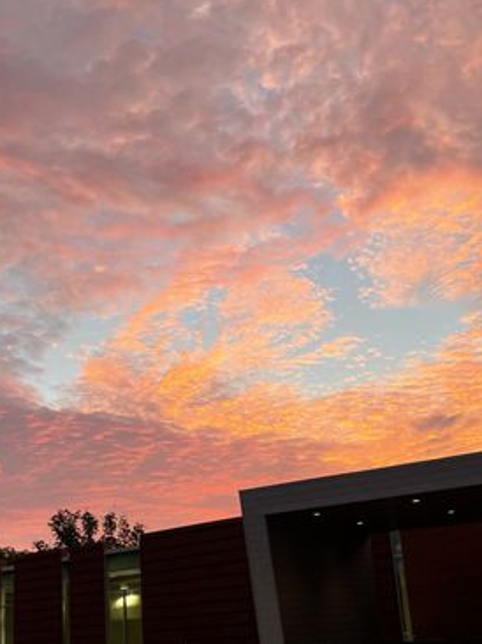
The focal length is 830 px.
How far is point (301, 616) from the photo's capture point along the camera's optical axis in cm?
2164

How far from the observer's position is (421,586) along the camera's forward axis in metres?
28.9

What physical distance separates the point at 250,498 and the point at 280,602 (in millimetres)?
2744

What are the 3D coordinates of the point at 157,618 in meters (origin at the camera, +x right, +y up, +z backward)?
(-3.22, -11.45, -31.12)

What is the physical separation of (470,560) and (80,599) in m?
15.9

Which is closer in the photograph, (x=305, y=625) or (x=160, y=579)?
(x=305, y=625)

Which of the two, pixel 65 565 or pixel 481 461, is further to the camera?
pixel 65 565

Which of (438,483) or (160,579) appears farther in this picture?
(160,579)

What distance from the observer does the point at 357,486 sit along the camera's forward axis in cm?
1989

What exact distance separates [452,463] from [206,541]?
14133 mm

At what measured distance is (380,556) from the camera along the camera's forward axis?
29.7m

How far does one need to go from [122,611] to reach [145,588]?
5.34ft

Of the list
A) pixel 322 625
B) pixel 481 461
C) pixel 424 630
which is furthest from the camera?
pixel 424 630

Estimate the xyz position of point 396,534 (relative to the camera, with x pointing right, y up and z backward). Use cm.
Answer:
(569, -778, -2994)

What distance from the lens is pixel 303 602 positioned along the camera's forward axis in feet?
72.0

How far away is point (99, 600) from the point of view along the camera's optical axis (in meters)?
33.0

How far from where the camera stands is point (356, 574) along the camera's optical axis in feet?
84.3

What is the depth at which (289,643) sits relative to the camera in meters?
20.6

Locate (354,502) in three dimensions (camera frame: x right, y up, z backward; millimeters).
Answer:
(2763, -4413, -20005)

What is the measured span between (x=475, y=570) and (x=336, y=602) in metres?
6.52

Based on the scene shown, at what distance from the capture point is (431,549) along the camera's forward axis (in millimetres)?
29078

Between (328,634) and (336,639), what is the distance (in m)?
0.57

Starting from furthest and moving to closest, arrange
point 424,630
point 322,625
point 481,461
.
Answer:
point 424,630 → point 322,625 → point 481,461
